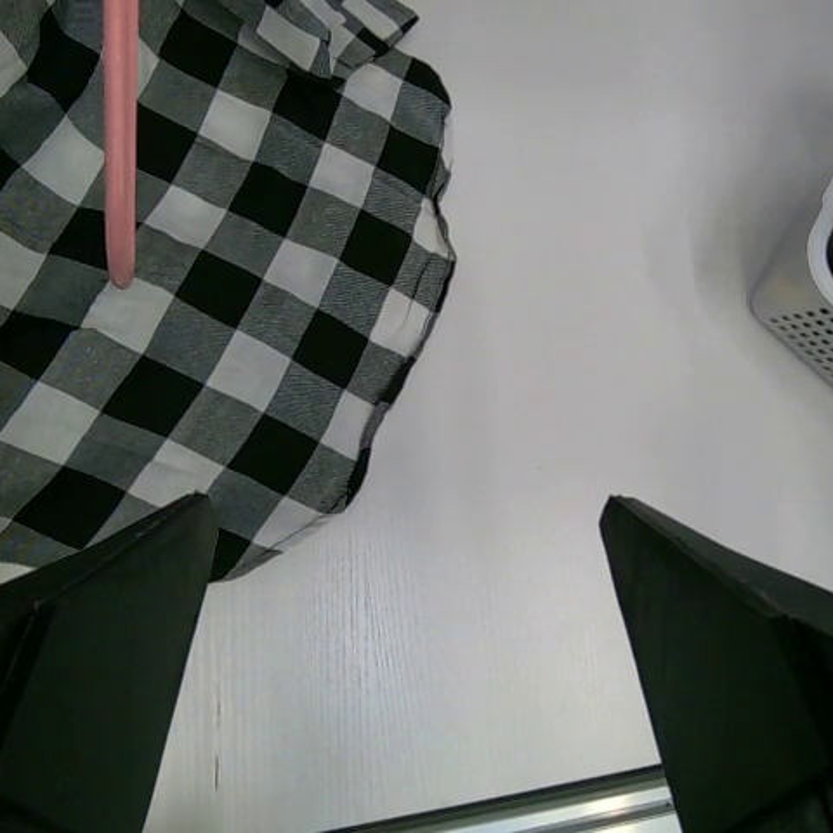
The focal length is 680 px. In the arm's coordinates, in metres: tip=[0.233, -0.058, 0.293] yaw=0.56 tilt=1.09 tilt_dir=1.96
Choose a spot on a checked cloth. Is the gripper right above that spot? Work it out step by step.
Checked cloth: at (44, 403)
Spot straight below the gripper: (271, 538)
Offset right in the picture ≈ -0.131 m
Offset up in the picture ≈ 0.070 m
Picture right, in the arm's axes = (cos(yaw), sin(yaw)) = (cos(0.56), sin(0.56)) = (0.847, 0.531)
Picture up, in the arm's axes = (-sin(yaw), cos(yaw)) = (-0.531, 0.847)
Move = offset right · picture right + offset up · picture up = -0.131 · (0.847, 0.531) + 0.070 · (-0.531, 0.847) = (-0.148, -0.010) m
New position = tip + move = (0.233, -0.058) + (-0.148, -0.010) = (0.085, -0.068) m
Length of the move = √((-0.148)² + (-0.010)²) = 0.148 m
Lined up (within 0.02 m)? 0.148 ≥ 0.02, so no
